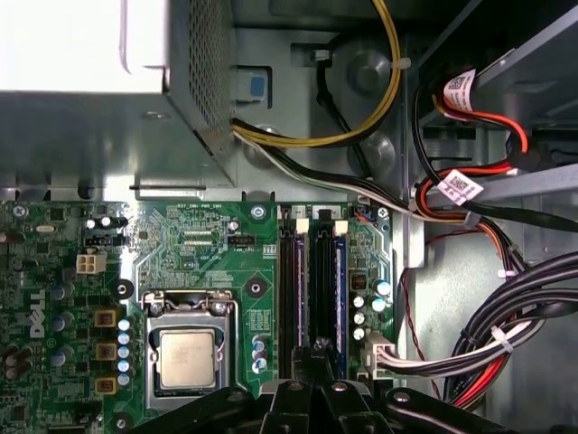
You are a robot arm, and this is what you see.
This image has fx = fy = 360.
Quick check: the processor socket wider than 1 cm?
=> Yes.
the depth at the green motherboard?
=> Approx. 20.6 cm.
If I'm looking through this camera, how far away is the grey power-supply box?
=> Approx. 7.9 cm.
